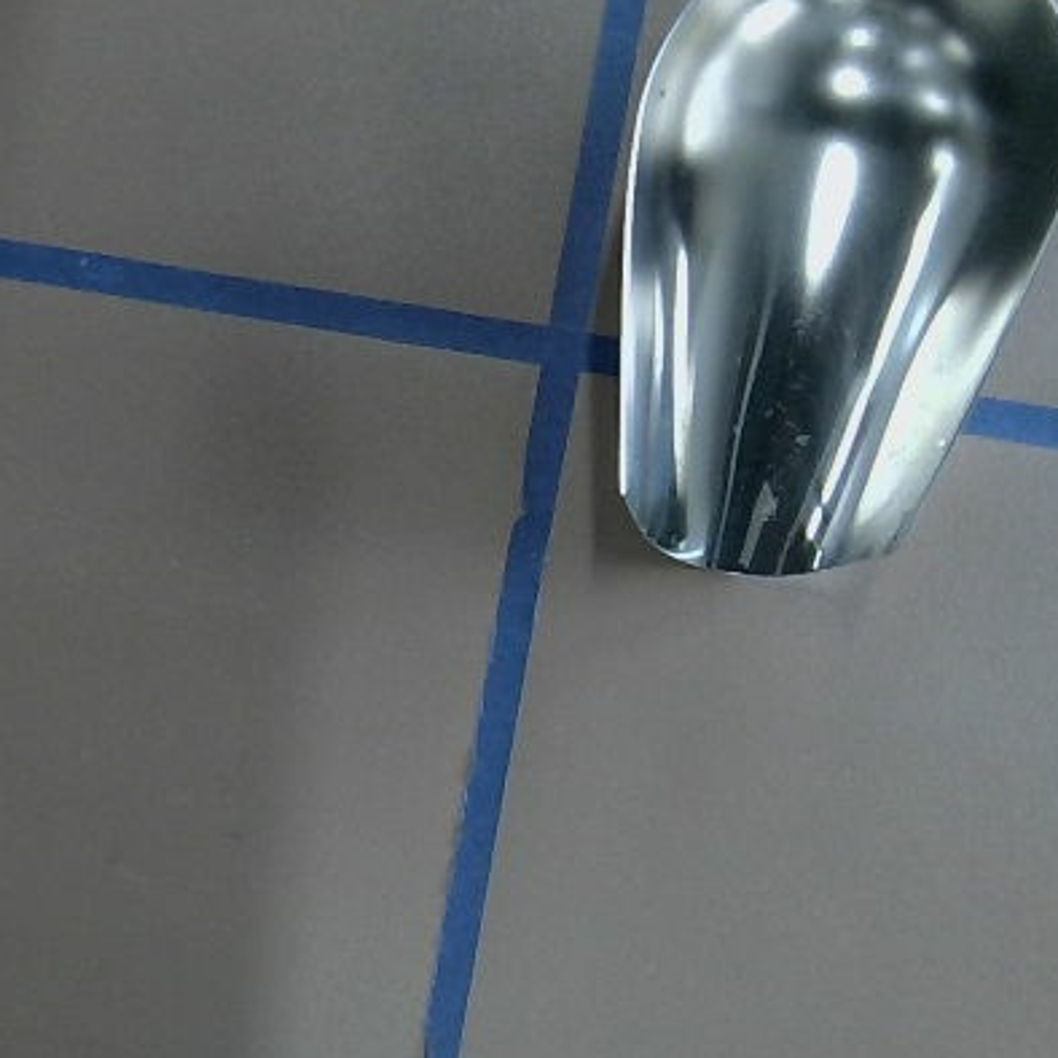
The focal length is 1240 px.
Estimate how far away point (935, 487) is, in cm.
31.9
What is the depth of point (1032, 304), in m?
0.317
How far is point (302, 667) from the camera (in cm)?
32.5
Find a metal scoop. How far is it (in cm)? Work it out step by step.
Location: (857, 138)
Opposite edges: (627, 263), (1029, 277)
Apparent size = √((1029 − 627)² + (277 − 263)²) = 402 px
Actual size ≈ 9.4 cm
Distance = focal length × actual size ÷ apparent size = 1240 × 9.4 ÷ 402 = 29.0 cm
